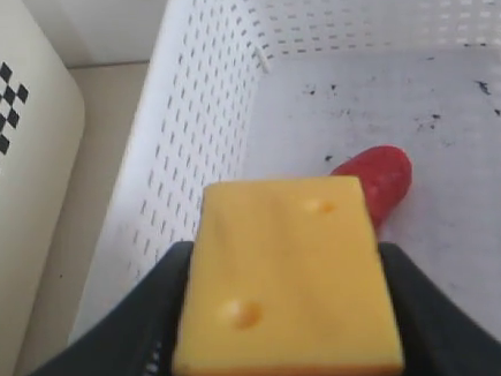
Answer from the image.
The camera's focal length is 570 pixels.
Prompt: How much do the fingers need to go left or right to get in line with the white basket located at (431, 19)? A rough figure will do. Say it as you would aloud.
Response: right three inches

Prompt: which way in the cam pic up or down so the jaws face the white basket
Response: up

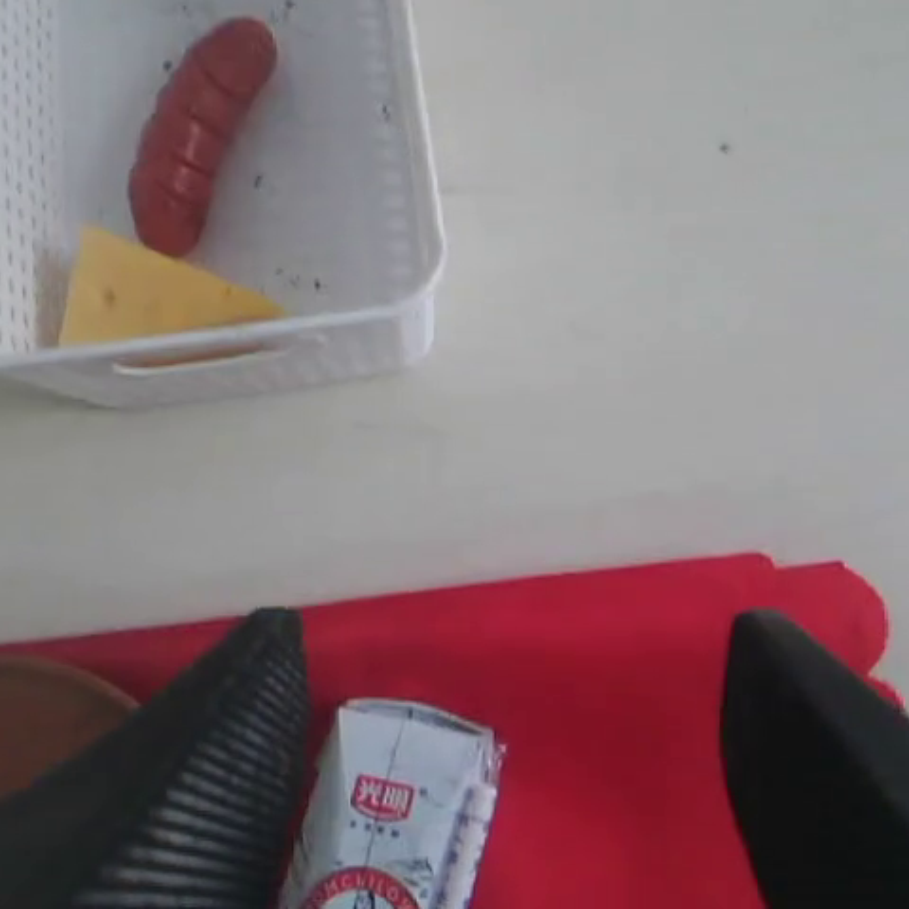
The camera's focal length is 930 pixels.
Prompt: How much do the fingers need to go left or right to get in line with the white basket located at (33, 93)? A rough figure will do. Say it as you would aloud.
Response: left seven inches

Prompt: which way in the cam pic up or down so the jaws face the white basket
Response: up

